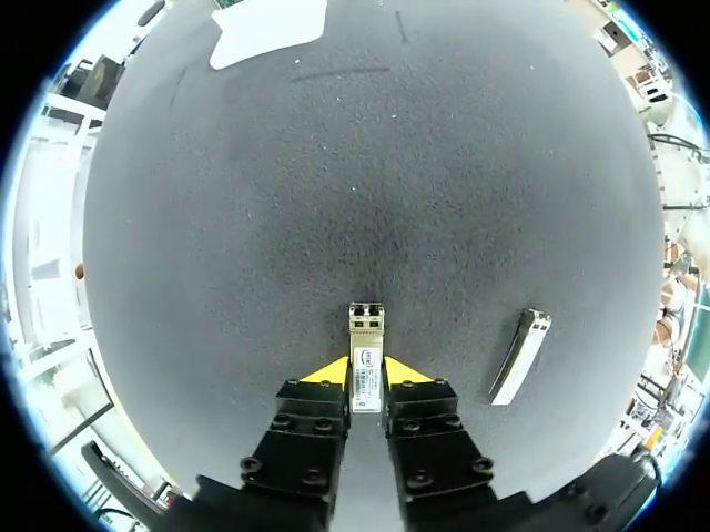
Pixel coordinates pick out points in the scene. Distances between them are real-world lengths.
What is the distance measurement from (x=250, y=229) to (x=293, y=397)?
7.6 centimetres

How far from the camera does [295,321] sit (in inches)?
4.09

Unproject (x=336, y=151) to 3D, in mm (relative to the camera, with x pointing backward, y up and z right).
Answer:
(-95, 54, -13)

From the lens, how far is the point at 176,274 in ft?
0.339

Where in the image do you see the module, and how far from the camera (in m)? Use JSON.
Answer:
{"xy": [366, 353], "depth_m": 0.098}

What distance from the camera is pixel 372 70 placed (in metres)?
0.089

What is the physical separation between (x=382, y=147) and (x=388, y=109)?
2.3cm

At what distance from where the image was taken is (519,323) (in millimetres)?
102

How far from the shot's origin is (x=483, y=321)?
10.2 centimetres

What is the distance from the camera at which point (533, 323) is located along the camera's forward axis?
91mm

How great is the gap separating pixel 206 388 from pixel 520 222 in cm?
20.6

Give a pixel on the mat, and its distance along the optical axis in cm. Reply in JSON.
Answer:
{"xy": [366, 167], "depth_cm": 9.6}

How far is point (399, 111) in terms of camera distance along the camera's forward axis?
92 mm

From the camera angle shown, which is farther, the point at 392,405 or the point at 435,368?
the point at 435,368

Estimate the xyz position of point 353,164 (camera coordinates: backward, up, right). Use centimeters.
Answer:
(-9.6, 4.7, -0.6)

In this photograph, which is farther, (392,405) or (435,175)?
(435,175)

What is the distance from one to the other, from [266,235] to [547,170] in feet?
0.502

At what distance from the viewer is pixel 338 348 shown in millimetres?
105
